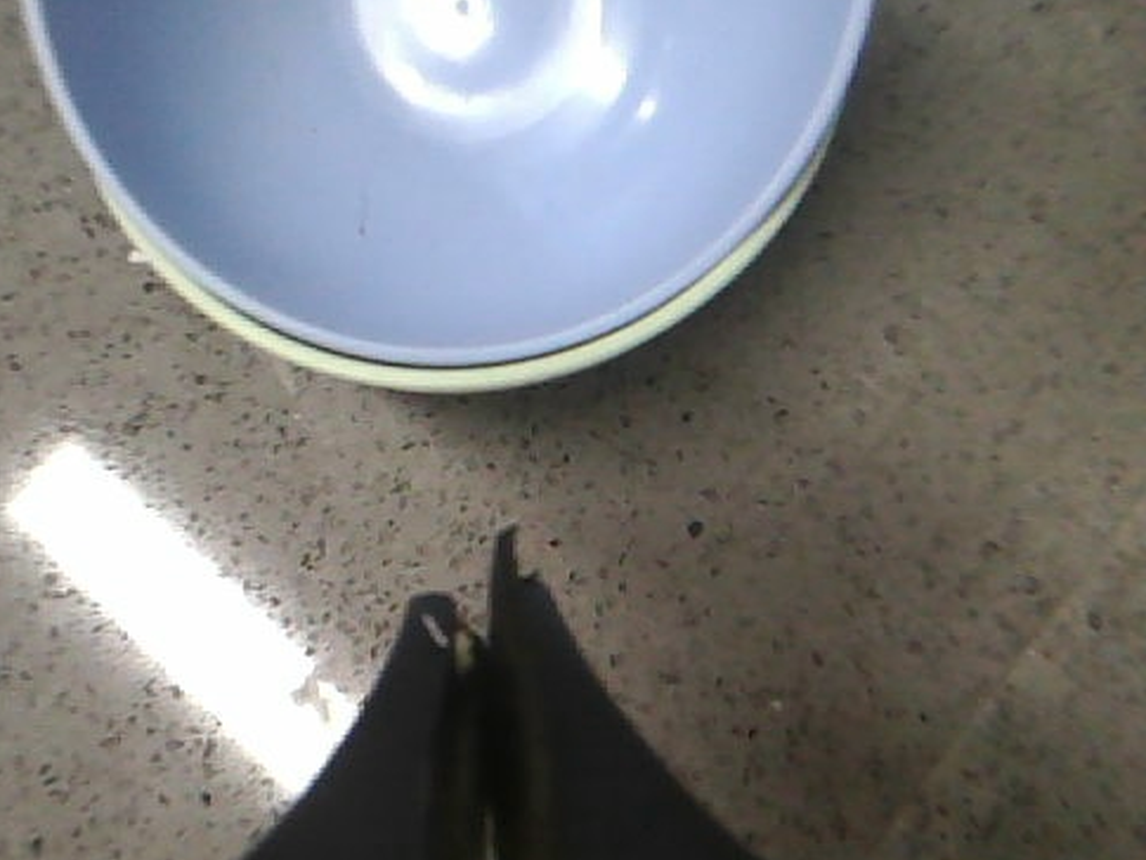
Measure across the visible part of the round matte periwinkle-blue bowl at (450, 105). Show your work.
Physical span ≈ 12.4 cm
Edge pixels: (57, 106), (837, 106)
Apparent span = 837 - 57 = 780 px
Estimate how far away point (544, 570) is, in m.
0.232
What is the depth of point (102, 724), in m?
0.232
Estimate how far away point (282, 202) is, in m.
0.220
